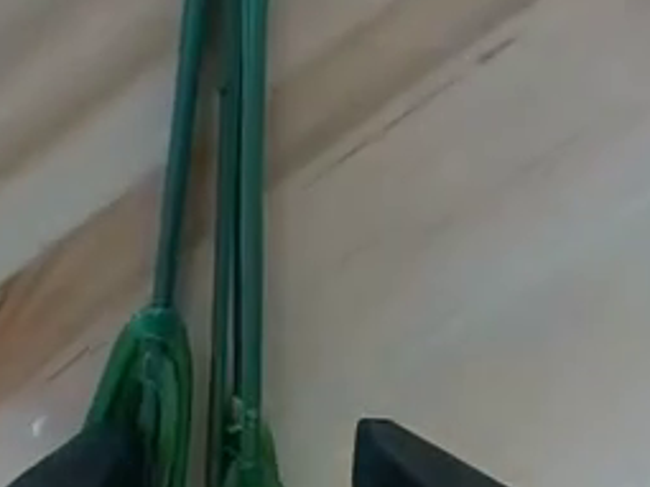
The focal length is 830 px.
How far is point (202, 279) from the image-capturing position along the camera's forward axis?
0.097 metres

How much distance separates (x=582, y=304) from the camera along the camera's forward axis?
122 mm

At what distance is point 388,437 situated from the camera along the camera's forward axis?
98 mm

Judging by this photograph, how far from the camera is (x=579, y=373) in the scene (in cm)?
12.7

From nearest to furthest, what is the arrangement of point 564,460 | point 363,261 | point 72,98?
point 72,98 → point 363,261 → point 564,460

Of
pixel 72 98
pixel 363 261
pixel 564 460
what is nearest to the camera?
pixel 72 98

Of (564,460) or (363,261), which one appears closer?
(363,261)

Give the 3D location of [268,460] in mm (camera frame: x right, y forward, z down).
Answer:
(-7, 107, 28)

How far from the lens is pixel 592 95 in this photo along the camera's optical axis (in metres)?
0.109

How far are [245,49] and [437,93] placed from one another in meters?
0.025

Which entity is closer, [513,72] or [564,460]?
[513,72]

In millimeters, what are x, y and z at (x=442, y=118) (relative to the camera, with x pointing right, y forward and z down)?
(13, 103, -15)

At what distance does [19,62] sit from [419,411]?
0.072 metres

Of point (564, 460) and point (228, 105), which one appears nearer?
point (228, 105)

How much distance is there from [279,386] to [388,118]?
0.122ft

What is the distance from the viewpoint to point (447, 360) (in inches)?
4.64

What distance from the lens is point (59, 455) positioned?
0.084 metres

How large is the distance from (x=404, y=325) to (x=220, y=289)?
1.10 inches

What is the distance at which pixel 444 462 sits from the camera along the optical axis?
92 millimetres

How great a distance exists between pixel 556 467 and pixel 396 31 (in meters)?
0.074

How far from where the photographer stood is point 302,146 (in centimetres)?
9.8

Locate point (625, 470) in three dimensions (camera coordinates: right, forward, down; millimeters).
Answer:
(47, 139, 37)

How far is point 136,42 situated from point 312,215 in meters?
0.030
